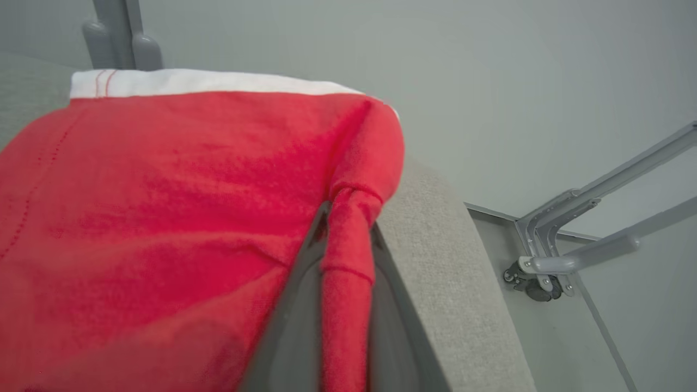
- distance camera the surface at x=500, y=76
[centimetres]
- 44.7 centimetres, roughly.
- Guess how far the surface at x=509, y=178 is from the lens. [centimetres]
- Maybe 67.3 centimetres.
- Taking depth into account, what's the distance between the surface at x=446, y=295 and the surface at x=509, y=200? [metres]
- Close to 0.704 metres.
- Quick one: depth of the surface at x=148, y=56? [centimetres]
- It's roughly 39.8 centimetres from the lens.
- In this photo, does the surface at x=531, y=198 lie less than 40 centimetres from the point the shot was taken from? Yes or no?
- No
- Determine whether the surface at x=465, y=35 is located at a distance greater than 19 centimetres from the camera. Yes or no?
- Yes
